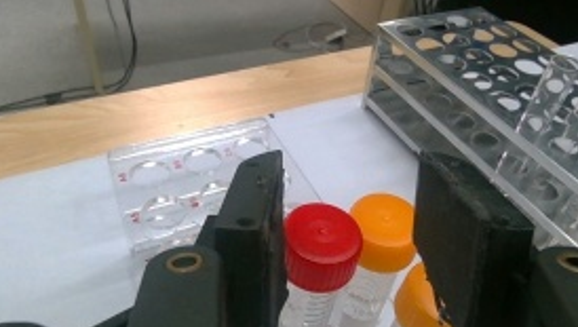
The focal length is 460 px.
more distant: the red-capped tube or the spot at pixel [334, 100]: The spot at pixel [334, 100]
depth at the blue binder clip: Can't see any blue binder clip
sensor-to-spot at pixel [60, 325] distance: 22.1cm
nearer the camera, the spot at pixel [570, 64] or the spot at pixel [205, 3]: The spot at pixel [570, 64]
